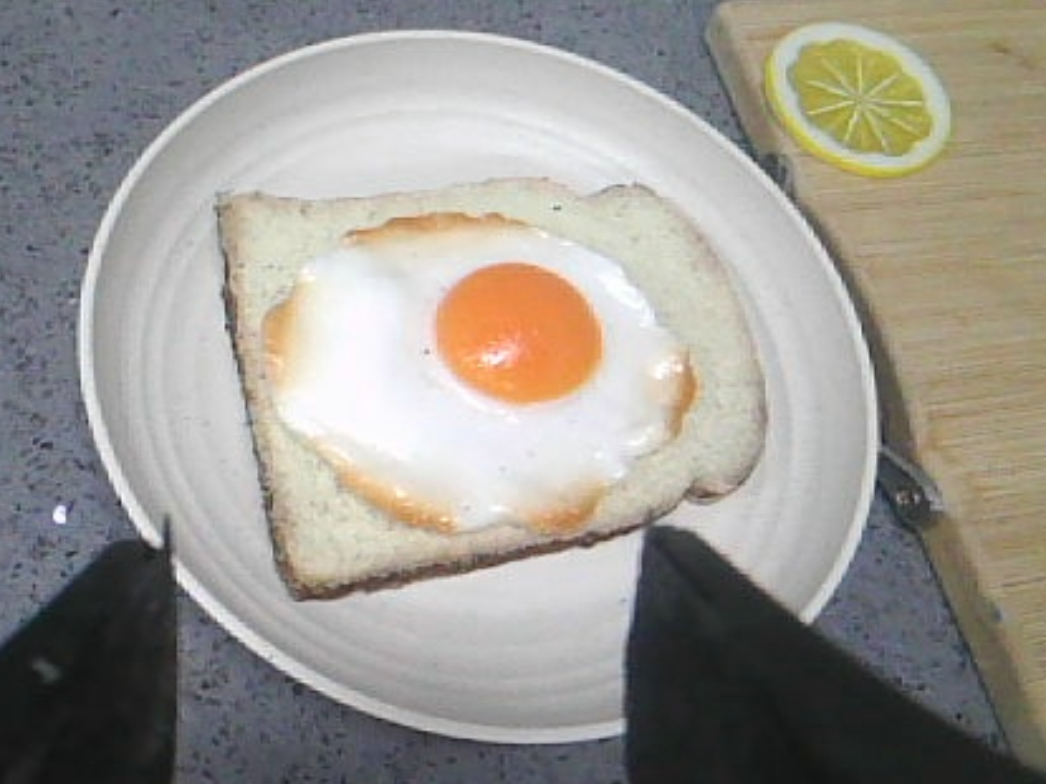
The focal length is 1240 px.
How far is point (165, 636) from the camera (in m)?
0.110
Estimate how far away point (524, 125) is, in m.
0.361
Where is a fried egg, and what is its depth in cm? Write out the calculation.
Pixel: (473, 365)
Edges: (346, 239), (601, 494)
Span in pixels = sqrt((601 - 346)**2 + (494 - 239)**2) = 361 px
True span ~ 8.9 cm
Distance from the camera = focal length * true span / span in pixels = 1240 * 8.9 / 361 = 30.6 cm
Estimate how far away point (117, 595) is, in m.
0.100
